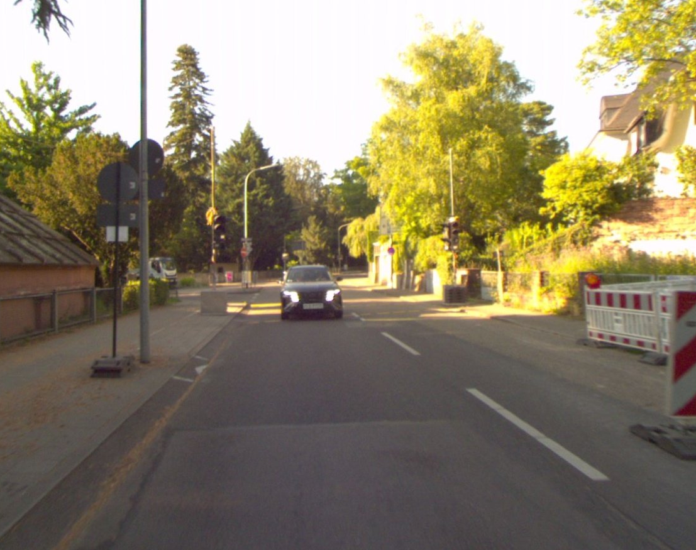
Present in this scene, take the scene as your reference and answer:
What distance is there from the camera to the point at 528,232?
28.4m

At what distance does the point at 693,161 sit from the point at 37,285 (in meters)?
26.8

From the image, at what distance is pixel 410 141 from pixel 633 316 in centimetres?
2311

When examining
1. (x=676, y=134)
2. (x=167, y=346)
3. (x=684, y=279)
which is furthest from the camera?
(x=676, y=134)

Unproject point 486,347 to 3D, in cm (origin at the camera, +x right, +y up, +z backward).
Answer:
(284, -153, -1235)

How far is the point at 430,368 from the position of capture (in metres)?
9.68

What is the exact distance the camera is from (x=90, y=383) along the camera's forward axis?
7.37 meters

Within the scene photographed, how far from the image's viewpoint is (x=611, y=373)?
31.4ft

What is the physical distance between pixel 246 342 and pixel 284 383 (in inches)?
192

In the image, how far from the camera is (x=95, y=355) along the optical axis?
10138mm

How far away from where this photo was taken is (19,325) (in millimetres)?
13298

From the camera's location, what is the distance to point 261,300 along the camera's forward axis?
29377 mm

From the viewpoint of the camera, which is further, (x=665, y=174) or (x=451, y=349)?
(x=665, y=174)

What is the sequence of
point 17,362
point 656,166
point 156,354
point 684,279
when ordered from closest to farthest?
point 17,362
point 156,354
point 684,279
point 656,166

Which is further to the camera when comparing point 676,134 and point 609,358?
point 676,134

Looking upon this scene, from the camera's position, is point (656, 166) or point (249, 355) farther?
point (656, 166)

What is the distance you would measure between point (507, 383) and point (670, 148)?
28348mm

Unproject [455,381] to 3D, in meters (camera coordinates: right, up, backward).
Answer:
(1.55, -1.58, -8.68)

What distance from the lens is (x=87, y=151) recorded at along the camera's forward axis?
19967mm

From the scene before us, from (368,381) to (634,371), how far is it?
441 centimetres

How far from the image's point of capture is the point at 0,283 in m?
12.0

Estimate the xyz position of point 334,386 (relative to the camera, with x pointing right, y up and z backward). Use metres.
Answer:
(-0.23, -1.63, -8.28)

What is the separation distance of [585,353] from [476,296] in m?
14.2
